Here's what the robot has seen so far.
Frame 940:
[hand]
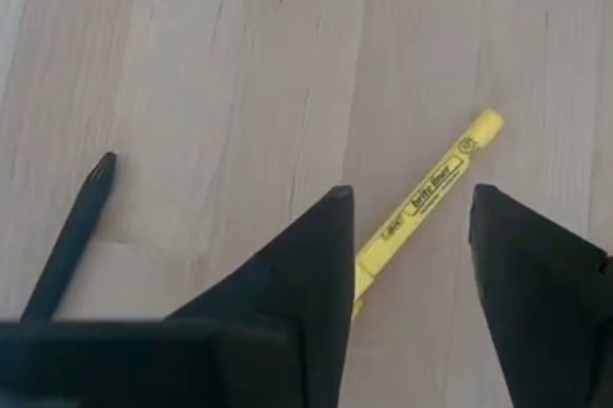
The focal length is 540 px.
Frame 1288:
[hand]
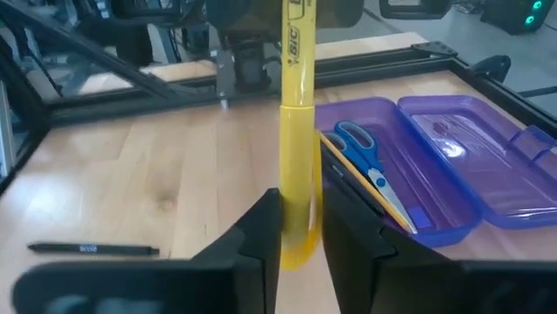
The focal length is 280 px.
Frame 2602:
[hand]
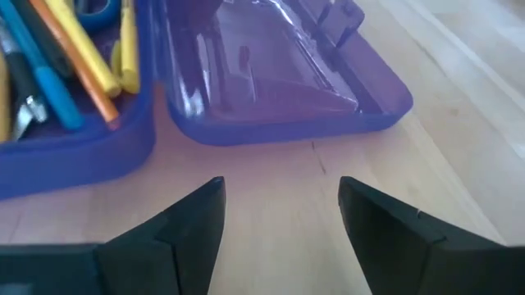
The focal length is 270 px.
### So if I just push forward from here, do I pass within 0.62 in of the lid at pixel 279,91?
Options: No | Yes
No

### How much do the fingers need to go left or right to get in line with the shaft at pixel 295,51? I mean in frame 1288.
0.2 in left.

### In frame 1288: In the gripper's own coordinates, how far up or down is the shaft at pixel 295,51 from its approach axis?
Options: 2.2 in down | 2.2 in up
2.2 in up

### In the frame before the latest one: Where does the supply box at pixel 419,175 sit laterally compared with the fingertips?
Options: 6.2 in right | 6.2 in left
6.2 in right

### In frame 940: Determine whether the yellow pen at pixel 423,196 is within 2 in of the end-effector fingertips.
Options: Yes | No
No

